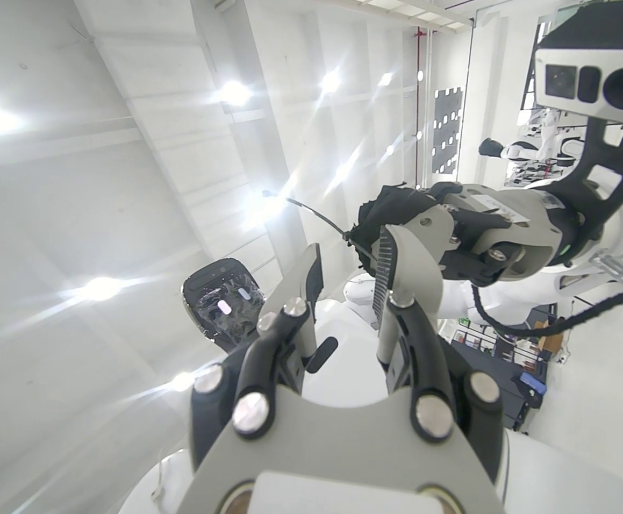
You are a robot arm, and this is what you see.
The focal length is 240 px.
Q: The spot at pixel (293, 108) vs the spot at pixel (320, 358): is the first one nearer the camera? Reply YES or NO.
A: NO
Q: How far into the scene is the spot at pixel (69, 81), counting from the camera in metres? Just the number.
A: 3.43
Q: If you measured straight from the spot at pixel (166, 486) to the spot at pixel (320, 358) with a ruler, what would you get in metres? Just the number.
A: 0.24
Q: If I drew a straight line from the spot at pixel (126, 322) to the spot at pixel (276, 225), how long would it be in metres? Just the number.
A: 3.08
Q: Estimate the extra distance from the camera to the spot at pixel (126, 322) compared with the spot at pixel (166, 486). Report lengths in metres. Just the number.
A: 4.03
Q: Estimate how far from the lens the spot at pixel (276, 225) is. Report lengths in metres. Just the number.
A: 5.72
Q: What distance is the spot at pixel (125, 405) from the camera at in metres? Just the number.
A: 4.54
